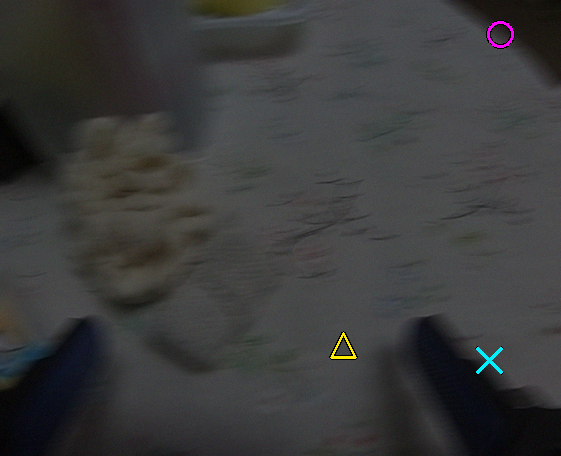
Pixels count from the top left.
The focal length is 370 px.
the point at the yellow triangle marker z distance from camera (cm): 13.1
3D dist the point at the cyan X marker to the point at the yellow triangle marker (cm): 6.1
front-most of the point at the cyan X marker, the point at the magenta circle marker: point at the cyan X marker
